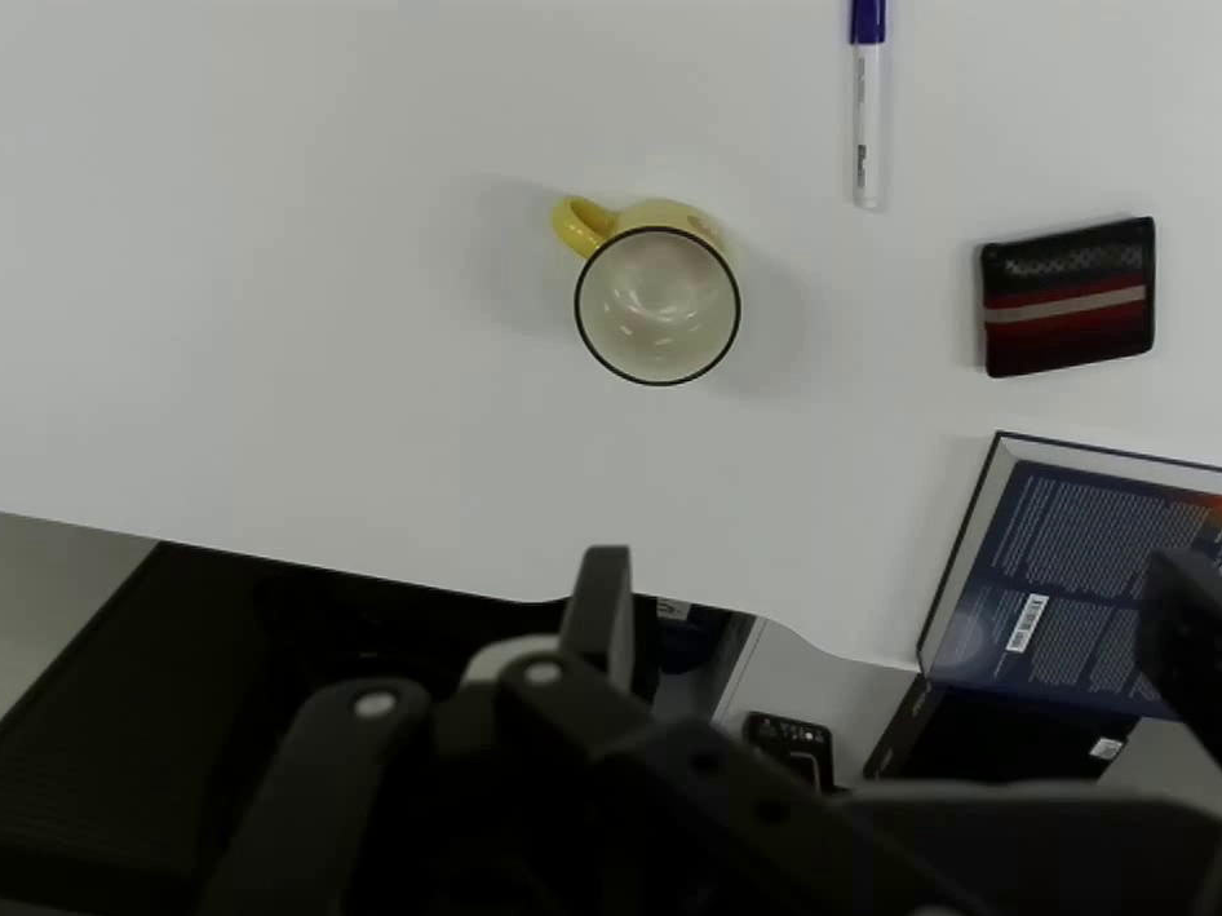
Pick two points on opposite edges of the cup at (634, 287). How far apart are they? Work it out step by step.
True span ≈ 9.9 cm
Opposite edges: (574, 302), (731, 264)
Span in pixels = √((731 − 574)² + (302 − 264)²) = 162 px
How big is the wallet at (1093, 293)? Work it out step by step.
True span ≈ 10.8 cm
Opposite edges: (982, 312), (1154, 283)
Span in pixels = √((1154 − 982)² + (312 − 283)²) = 174 px
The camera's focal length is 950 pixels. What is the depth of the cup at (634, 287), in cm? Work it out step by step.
Depth = focal length × true span ÷ span in pixels = 950 × 9.9 ÷ 162 = 58.1 cm
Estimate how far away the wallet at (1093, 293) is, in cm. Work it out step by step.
Depth = focal length × true span ÷ span in pixels = 950 × 10.8 ÷ 174 = 59.0 cm
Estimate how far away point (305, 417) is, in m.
0.682
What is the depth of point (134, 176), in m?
0.597
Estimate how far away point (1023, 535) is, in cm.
66.6
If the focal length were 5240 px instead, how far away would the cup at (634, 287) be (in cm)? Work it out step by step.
Depth = focal length × true span ÷ span in pixels = 5240 × 9.9 ÷ 162 = 320.2 cm
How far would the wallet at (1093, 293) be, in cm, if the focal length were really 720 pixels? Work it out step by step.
Depth = focal length × true span ÷ span in pixels = 720 × 10.8 ÷ 174 = 44.7 cm
